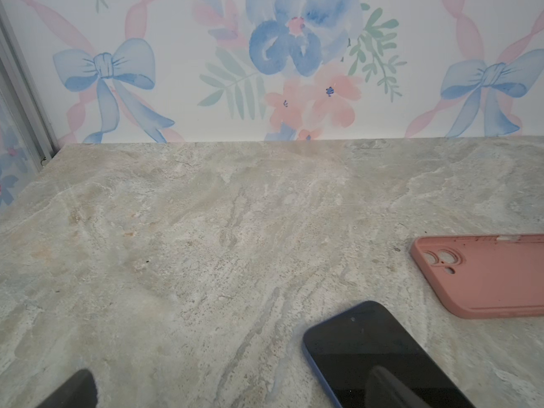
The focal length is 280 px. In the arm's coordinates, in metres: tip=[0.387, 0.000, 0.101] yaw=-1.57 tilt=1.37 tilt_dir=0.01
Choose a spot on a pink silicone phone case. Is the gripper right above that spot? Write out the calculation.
Pink silicone phone case: pixel (492, 276)
Where the gripper would land: below the picture
Offset right in the picture ≈ 0.224 m
Offset up in the picture ≈ 0.117 m
Picture right, in the arm's axes = (cos(yaw), sin(yaw)) = (cos(-1.57), sin(-1.57)) = (0.001, -1.000)
Picture up, in the arm's axes = (-sin(yaw), cos(yaw)) = (1.000, 0.001)
Move = offset right × picture right + offset up × picture up = 0.224 × (0.001, -1.000) + 0.117 × (1.000, 0.001) = (0.117, -0.224) m
Target = tip + move = (0.387, 0.000) + (0.117, -0.224) = (0.504, -0.224) m
Distance to move = √(0.117² + (-0.224)²) = 0.253 m
Lined up (within 0.02 m)? 0.253 ≥ 0.02, so no
